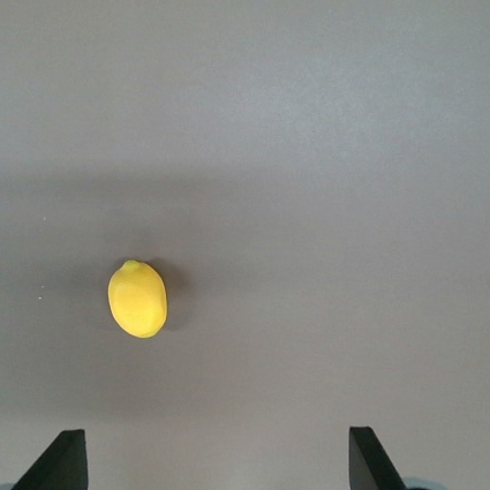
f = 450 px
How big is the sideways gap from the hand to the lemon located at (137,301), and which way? 10.4 cm to the left to line up with the lemon located at (137,301).
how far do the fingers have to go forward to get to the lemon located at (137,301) That'd be 32.0 cm.
